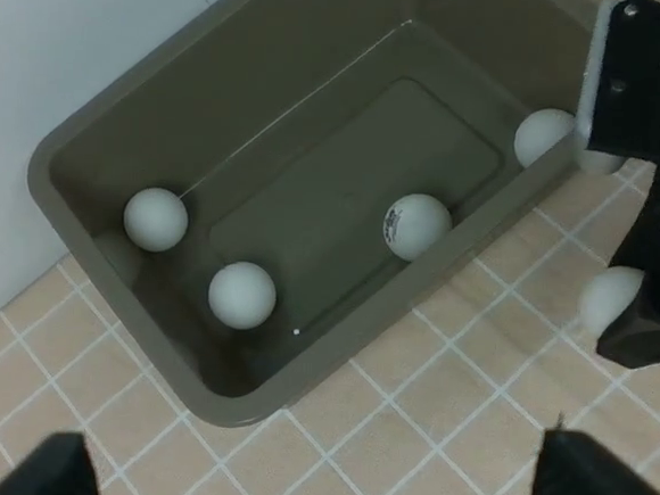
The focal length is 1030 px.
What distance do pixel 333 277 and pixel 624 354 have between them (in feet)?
0.629

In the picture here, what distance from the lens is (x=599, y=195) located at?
61.1 centimetres

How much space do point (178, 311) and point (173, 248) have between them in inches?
2.29

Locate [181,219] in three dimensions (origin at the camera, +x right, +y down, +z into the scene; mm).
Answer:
(-93, -18, 637)

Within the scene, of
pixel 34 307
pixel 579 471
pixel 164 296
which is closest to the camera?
pixel 579 471

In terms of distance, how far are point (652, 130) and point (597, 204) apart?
22.0 cm

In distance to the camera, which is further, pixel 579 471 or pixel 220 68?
pixel 220 68

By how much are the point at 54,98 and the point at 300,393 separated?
0.759 ft

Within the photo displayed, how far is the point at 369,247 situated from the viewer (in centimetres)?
62.4

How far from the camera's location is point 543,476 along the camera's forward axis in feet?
0.351

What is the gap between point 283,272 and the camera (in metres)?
0.629

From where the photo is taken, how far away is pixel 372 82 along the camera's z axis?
2.228ft

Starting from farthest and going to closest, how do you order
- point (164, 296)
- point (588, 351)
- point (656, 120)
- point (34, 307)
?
point (34, 307) → point (164, 296) → point (588, 351) → point (656, 120)

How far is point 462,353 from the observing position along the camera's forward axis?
58.4cm

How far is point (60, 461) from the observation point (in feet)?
0.341

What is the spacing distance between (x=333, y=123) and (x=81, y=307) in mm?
202

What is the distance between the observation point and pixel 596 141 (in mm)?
388

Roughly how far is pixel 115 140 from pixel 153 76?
4.5cm

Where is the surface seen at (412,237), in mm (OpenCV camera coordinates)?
(47, -6, 584)

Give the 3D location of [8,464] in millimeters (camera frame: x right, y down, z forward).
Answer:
(-194, 131, 613)

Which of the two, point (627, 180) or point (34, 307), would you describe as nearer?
point (627, 180)

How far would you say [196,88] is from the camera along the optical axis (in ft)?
2.065

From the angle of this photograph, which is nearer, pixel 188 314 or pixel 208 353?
pixel 208 353
